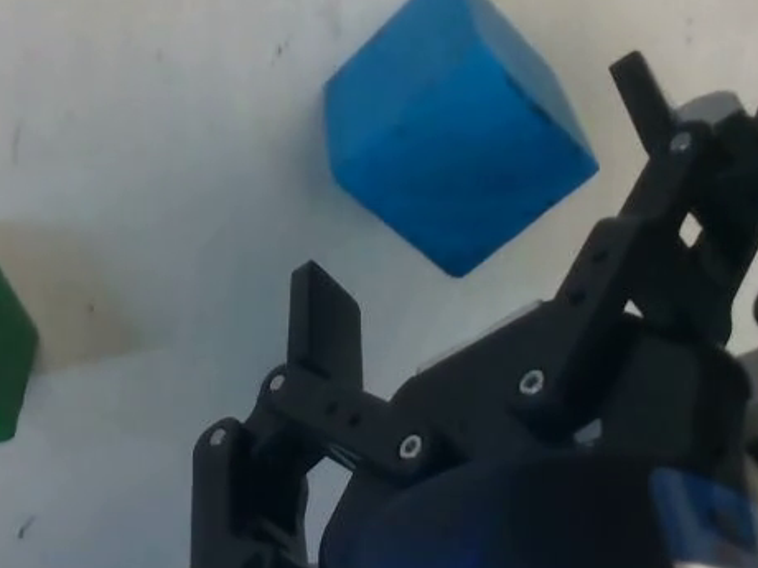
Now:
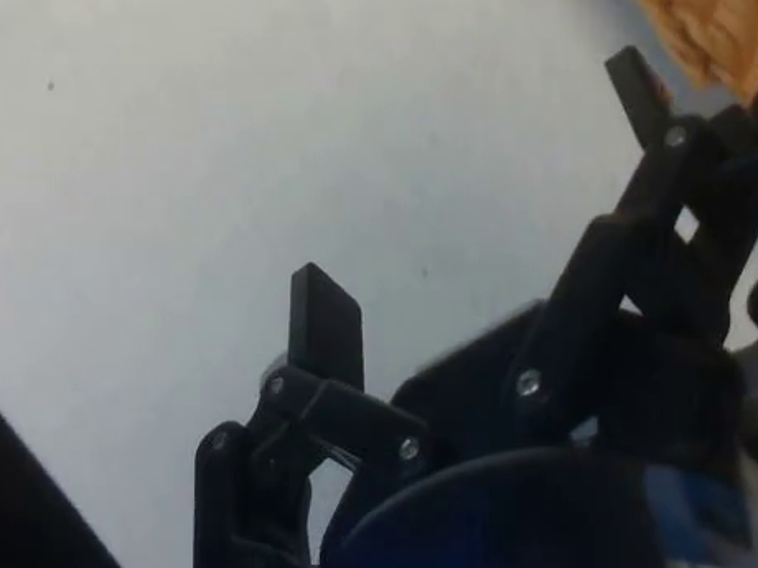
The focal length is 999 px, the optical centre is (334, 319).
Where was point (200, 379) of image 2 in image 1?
out of view
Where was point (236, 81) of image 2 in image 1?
out of view
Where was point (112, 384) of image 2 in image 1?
out of view
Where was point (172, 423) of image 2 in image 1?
out of view
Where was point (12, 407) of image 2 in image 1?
out of view
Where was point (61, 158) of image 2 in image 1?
out of view
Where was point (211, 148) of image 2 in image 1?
out of view
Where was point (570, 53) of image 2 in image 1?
out of view
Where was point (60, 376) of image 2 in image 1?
out of view
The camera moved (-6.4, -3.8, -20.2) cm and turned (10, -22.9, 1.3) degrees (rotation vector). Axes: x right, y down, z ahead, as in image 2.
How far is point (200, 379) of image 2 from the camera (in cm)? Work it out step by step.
Match in image 1: out of view, so can't triangulate
Estimated depth ≈ 56.1 cm
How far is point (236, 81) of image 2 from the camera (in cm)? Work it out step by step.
Match in image 1: out of view, so can't triangulate
Estimated depth ≈ 46.5 cm
